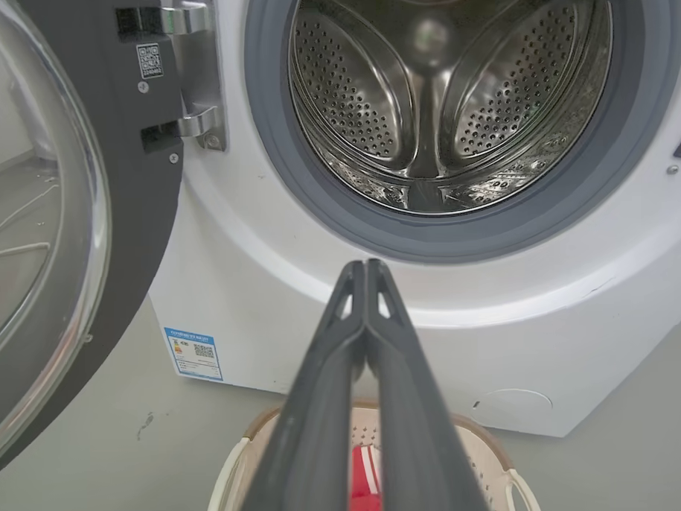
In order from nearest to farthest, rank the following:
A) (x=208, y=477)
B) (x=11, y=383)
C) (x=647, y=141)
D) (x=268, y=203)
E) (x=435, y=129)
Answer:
1. (x=11, y=383)
2. (x=647, y=141)
3. (x=268, y=203)
4. (x=208, y=477)
5. (x=435, y=129)

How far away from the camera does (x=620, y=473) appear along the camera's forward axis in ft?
1.716

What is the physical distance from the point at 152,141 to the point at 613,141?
1.225ft

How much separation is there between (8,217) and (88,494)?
43.4 centimetres

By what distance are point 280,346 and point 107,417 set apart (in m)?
0.294

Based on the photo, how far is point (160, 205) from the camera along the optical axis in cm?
30.8

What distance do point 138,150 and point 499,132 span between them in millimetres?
624

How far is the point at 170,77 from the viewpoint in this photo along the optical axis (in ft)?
0.890

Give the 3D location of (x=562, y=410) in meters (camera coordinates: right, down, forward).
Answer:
(0.315, 0.222, 0.498)

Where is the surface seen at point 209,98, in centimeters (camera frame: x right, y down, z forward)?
(-11.2, -13.5, 32.4)

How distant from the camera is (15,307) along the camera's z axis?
249 millimetres

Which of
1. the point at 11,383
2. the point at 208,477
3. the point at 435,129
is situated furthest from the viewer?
the point at 435,129

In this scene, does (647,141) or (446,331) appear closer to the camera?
(647,141)

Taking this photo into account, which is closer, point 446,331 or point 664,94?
point 664,94

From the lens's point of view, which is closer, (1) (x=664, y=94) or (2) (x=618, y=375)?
(1) (x=664, y=94)

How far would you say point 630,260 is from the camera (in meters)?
0.337

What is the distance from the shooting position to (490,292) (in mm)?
406

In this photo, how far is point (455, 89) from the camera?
25.06 inches

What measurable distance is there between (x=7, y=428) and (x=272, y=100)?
27.6 centimetres

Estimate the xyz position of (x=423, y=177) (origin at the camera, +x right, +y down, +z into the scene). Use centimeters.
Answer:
(17.0, -15.8, 74.0)

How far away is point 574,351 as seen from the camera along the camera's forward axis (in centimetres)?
41.8

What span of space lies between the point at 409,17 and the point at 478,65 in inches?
5.54

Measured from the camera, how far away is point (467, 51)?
595 mm
